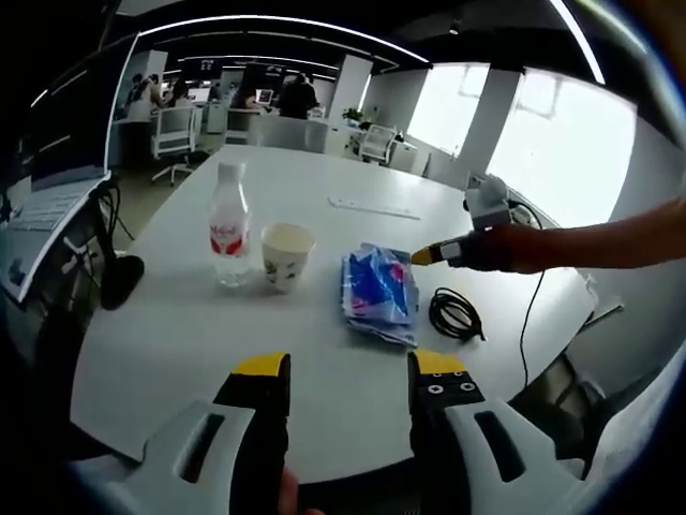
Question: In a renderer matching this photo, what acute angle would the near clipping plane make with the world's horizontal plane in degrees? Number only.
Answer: 54

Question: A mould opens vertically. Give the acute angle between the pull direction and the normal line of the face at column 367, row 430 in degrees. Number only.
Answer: 0

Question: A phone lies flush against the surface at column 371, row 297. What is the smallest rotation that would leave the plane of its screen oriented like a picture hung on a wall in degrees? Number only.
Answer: 54

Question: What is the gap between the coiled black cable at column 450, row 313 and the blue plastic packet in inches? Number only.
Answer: 1

